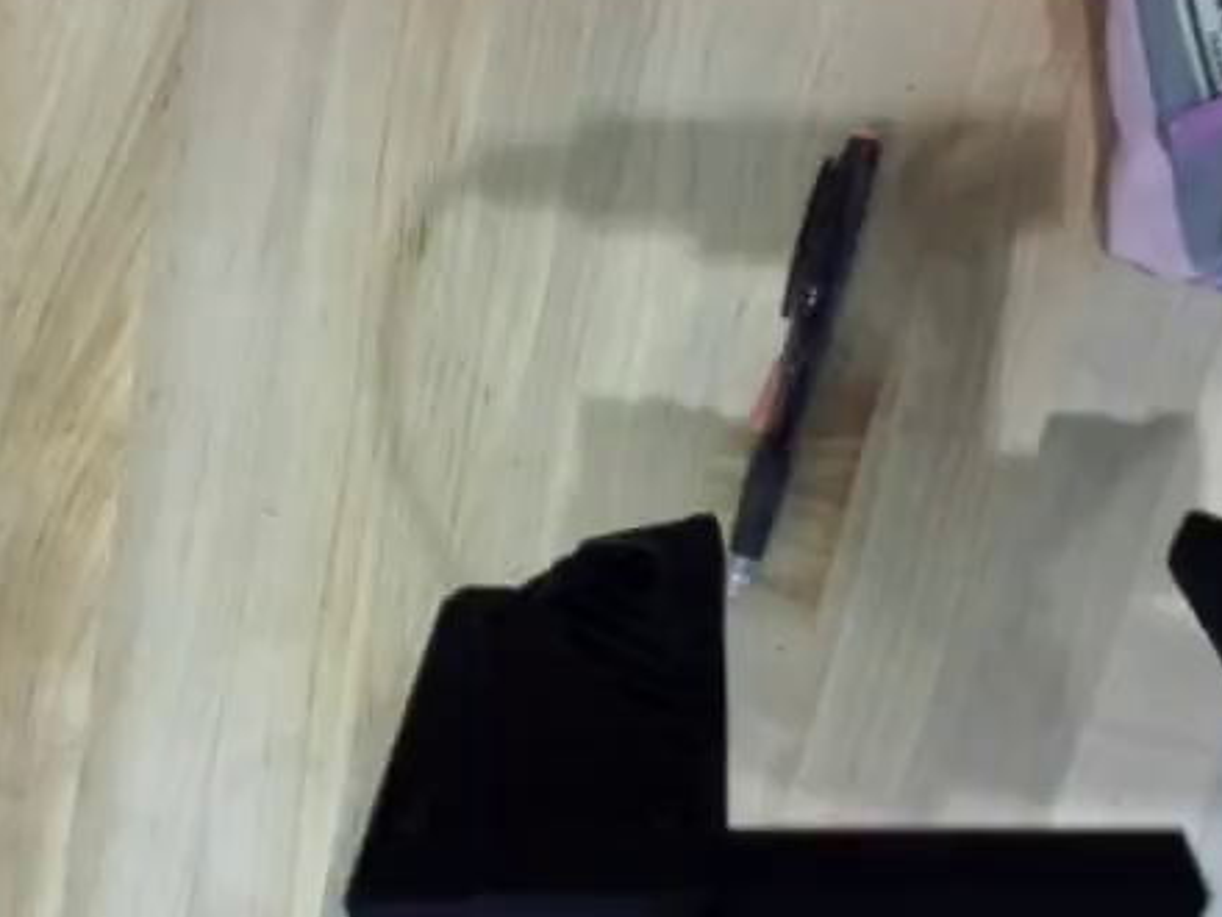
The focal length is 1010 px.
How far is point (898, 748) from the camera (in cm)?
32.7
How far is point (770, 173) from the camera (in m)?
0.297
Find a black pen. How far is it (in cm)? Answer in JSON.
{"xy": [795, 337], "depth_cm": 30.0}
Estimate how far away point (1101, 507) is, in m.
0.308
